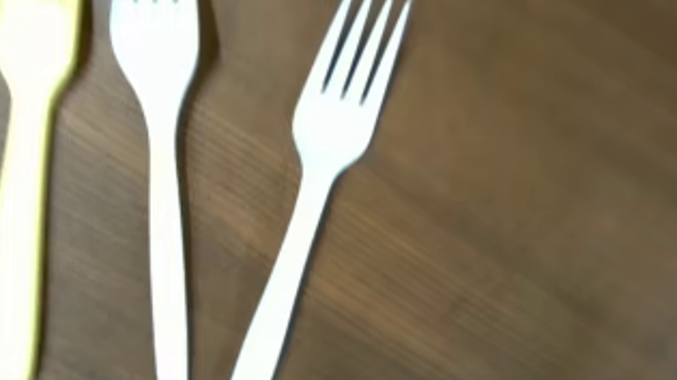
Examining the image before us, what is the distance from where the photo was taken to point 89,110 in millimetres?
230

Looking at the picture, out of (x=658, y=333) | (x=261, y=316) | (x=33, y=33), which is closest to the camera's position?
(x=33, y=33)

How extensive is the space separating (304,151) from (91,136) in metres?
0.072

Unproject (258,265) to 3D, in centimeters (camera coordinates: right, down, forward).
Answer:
(-2.8, 2.6, 24.3)

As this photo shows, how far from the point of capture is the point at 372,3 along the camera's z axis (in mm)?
236

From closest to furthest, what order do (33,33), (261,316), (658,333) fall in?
1. (33,33)
2. (261,316)
3. (658,333)

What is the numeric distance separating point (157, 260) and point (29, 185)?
0.049 meters

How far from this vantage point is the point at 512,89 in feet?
0.806

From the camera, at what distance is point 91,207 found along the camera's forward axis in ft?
0.768

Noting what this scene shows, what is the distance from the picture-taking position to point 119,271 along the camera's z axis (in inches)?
9.37

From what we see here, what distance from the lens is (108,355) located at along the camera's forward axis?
0.791 ft

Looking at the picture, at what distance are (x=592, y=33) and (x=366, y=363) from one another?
5.58 inches

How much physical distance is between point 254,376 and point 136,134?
3.68 inches

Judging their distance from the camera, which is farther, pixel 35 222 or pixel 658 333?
pixel 658 333

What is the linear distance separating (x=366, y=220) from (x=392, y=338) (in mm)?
44

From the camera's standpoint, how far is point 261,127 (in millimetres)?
237

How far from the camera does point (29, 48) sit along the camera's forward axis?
8.61 inches

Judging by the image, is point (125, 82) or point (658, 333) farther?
point (658, 333)

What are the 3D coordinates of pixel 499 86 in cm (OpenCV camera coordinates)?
(5.6, -3.6, 24.5)

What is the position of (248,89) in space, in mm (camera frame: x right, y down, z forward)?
(-31, -34, 235)

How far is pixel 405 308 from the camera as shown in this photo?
25.1cm

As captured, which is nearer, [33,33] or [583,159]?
[33,33]
